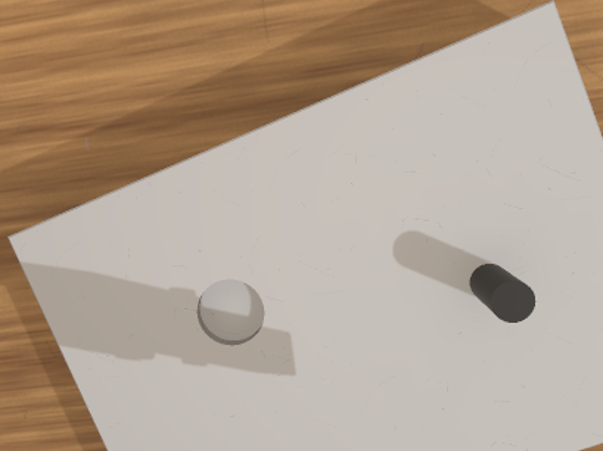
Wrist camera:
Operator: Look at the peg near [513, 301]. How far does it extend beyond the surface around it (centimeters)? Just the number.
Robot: 2.1
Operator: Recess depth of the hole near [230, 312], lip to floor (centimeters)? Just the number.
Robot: 0.4
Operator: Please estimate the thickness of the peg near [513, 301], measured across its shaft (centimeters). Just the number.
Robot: 1.0
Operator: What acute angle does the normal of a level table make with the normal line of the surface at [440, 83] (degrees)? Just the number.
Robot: 0
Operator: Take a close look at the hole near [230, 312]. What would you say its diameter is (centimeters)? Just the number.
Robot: 1.8
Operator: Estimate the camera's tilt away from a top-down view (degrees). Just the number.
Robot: 7
